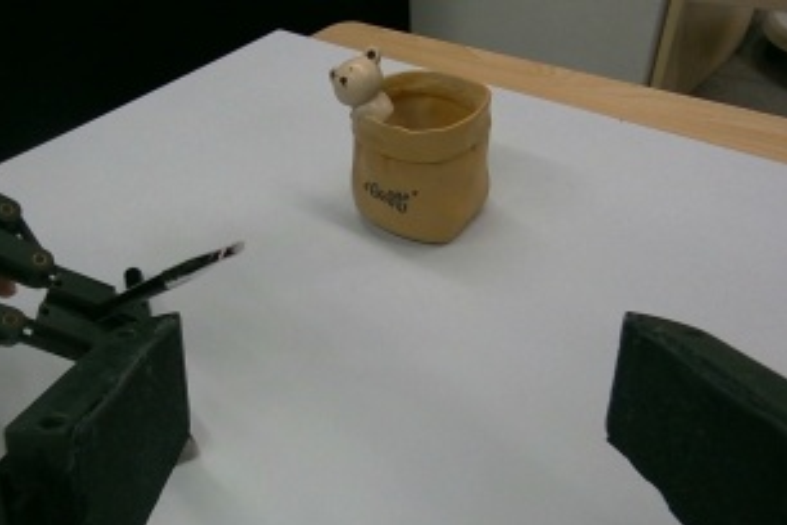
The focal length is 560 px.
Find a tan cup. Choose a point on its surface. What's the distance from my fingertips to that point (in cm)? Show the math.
Where the fingertips would meet: at (392, 351), depth ≈ 11.2 cm
Tan cup: at (420, 150), depth ≈ 29.1 cm
Ahead = object depth - fingertip depth = 29.1 - 11.2 = 17.9 cm
Right of the fingertips ≈ 2.9 cm
Down from the fingertips ≈ -9.1 cm
Straight-line distance = √(ahead² + right² + down²) = √(17.9² + 2.9² + (-9.1)²) = 20.3 cm
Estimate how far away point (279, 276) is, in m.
0.338
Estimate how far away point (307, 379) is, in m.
0.281
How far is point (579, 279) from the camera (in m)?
0.302
